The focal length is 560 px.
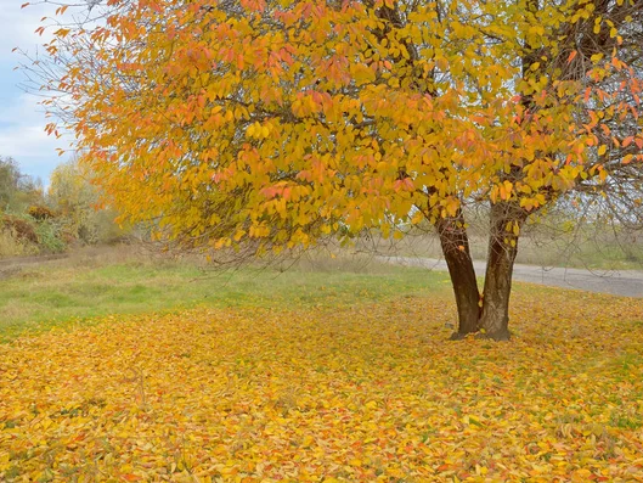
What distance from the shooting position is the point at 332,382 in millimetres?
7639

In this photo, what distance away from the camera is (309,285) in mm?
20064

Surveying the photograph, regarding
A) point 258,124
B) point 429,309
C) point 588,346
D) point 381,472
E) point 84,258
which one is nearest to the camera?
point 381,472

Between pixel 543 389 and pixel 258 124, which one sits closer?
pixel 258 124

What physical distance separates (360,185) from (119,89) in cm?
450

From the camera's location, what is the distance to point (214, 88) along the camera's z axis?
20.8 feet

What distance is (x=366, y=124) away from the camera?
7191 millimetres

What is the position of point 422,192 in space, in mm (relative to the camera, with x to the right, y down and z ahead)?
(1208, -582, 6620)

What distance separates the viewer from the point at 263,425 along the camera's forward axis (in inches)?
234

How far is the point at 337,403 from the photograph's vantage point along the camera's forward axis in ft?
21.9

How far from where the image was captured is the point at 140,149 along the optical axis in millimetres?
7458

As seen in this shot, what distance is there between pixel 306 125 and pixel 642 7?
5064 millimetres

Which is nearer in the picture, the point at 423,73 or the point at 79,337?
the point at 423,73

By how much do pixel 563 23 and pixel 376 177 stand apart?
4.56 meters

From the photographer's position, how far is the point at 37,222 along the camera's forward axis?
34.8 m

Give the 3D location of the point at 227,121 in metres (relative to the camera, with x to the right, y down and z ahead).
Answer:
(-1.11, -1.43, 6.62)

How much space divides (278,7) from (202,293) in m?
11.3

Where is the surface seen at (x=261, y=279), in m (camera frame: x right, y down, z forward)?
(-2.31, 1.47, 21.71)

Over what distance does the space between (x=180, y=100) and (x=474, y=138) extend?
12.3 feet

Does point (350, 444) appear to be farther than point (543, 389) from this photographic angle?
No

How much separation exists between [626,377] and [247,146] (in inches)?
223

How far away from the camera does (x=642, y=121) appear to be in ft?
20.7

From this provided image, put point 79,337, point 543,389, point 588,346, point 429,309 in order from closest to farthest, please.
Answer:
point 543,389
point 588,346
point 79,337
point 429,309
